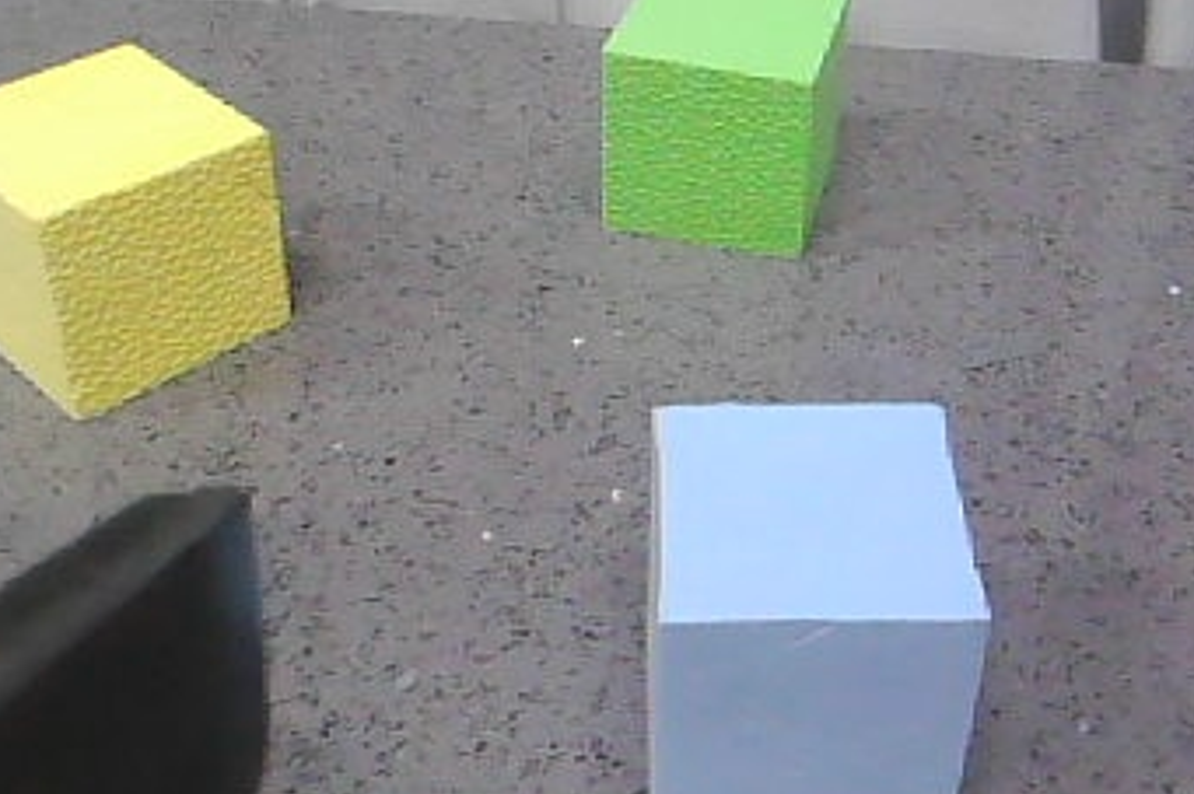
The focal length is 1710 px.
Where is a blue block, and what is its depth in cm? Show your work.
Pixel: (817, 603)
Opposite edges: (653, 624), (989, 624)
Span in pixels = 989 − 653 = 336 px
Real span ≈ 6.0 cm
Distance = focal length × real span ÷ span in pixels = 1710 × 6.0 ÷ 336 = 30.5 cm
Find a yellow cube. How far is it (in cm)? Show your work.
Pixel: (103, 201)
Opposite edges: (58, 66), (163, 378)
Span in pixels = √((163 − 58)² + (378 − 66)²) = 329 px
Real span ≈ 8.4 cm
Distance = focal length × real span ÷ span in pixels = 1710 × 8.4 ÷ 329 = 43.7 cm
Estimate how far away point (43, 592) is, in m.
0.083
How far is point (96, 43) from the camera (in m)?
0.577
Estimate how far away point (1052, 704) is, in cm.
37.0
